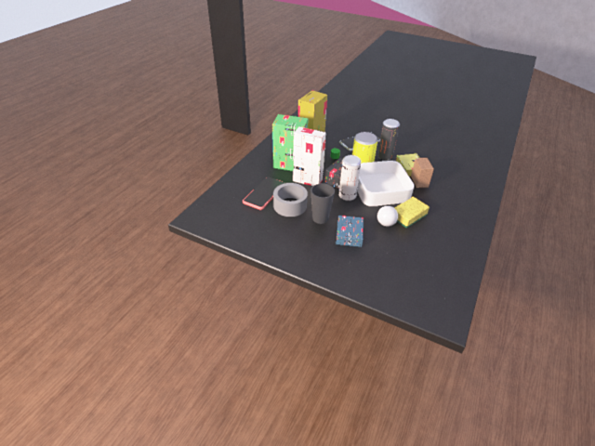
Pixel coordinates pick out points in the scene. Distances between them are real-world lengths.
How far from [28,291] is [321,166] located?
1.626 metres

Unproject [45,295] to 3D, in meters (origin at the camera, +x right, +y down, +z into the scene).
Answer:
(-1.207, 0.344, 1.987)

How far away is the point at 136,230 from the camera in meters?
2.325

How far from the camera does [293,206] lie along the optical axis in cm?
118.7

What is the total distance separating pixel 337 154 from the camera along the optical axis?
1.428 metres

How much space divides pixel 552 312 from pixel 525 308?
0.397 ft

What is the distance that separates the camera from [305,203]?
1.211 m

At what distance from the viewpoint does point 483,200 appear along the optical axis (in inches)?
50.61

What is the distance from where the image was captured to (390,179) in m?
1.350

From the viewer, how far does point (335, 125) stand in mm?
1609

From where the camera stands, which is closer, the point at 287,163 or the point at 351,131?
the point at 287,163

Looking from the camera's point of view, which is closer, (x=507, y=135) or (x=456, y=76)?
(x=507, y=135)

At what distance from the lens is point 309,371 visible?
1.724m

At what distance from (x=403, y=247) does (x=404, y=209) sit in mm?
129

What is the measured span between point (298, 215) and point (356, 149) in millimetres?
311

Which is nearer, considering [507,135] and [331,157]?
[331,157]

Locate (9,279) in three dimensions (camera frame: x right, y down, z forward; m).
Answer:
(-1.422, 0.278, 2.054)
